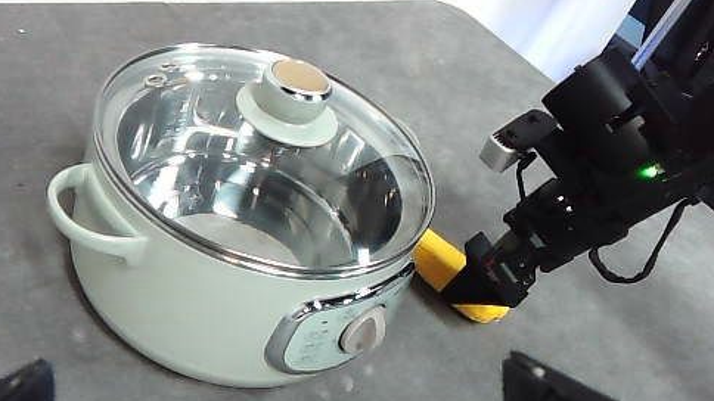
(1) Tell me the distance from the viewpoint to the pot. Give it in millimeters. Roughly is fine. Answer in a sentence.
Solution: The pot sits about 576 millimeters away.
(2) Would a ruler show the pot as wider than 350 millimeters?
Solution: no
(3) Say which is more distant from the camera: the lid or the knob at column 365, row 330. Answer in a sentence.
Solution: That's the lid.
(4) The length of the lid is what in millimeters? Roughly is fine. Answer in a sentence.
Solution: That's around 234 millimeters.
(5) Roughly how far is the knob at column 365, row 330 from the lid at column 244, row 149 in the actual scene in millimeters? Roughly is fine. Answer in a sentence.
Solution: That's roughly 185 millimeters.
